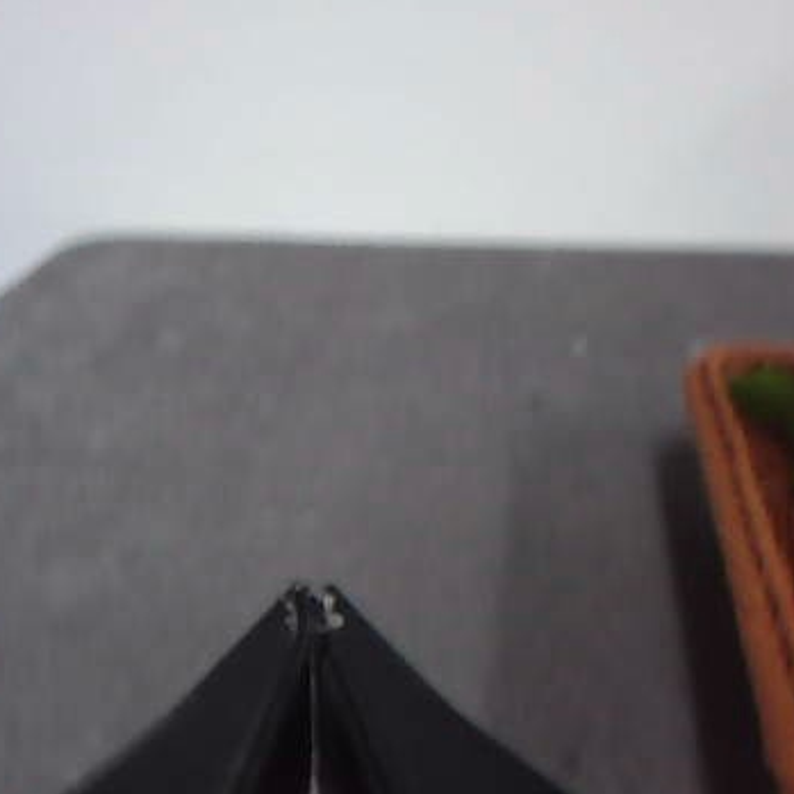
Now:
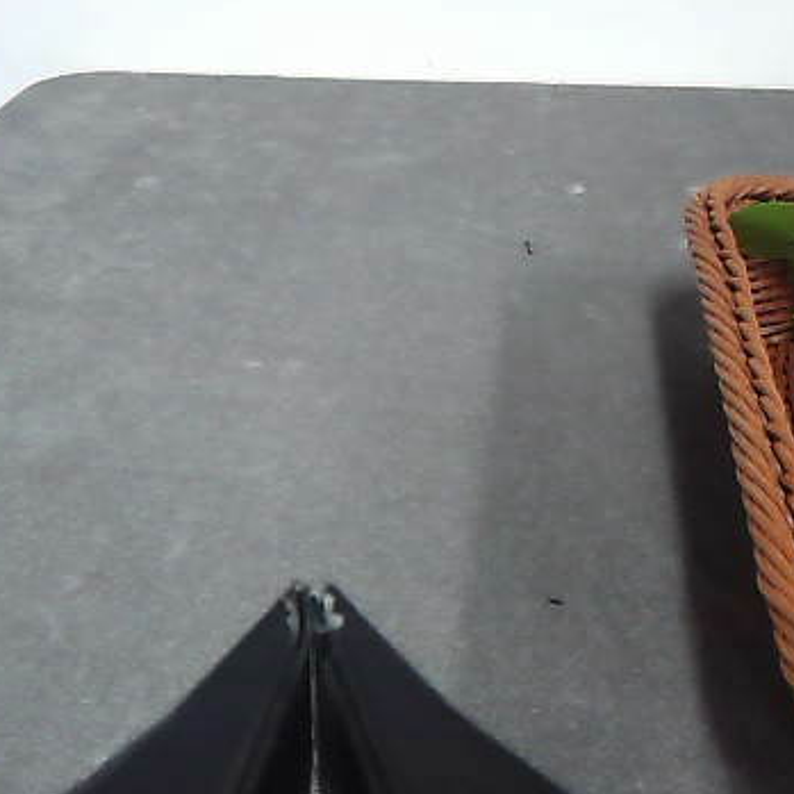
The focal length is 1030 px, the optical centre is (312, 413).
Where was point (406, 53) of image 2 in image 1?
[414, 218]
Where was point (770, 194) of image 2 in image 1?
[762, 362]
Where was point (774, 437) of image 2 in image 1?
[777, 599]
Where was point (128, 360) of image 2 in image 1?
[151, 514]
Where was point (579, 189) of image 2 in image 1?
[581, 347]
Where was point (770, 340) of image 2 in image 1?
[770, 502]
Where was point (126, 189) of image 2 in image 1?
[149, 347]
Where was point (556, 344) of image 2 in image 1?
[564, 500]
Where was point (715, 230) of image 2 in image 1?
[712, 395]
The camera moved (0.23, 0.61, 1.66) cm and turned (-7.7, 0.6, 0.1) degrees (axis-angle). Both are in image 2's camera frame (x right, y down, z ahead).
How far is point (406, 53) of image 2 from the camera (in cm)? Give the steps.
In image 1: (414, 218)
Lens distortion: small
Corrected for the turn = (414, 218) rotated by (7.7, -0.6, -0.1) degrees = (406, 70)
Disparity in y = 70 − 53 = 17 px
Pixels from centre = 70 − 413 = -343 px
Depth = (focal length × move down − pixels from centre × move ahead) / disparity = (1030 × 0.61 − (-343) × 1.66) / 17 = (628.3 − (-569.38)) / 17 = 1197.68 / 17 = 70.5 cm
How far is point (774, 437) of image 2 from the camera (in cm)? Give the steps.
In image 1: (777, 599)
Lens distortion: small
Corrected for the turn = (777, 599) rotated by (7.7, -0.6, -0.1) degrees = (757, 457)
Disparity in y = 457 − 437 = 20 px
Pixels from centre = 457 − 413 = 44 px
Depth = (focal length × move down − pixels from centre × move ahead) / disparity = (1030 × 0.61 − 44 × 1.66) / 20 = (628.3 − 73.04) / 20 = 555.26 / 20 = 27.8 cm
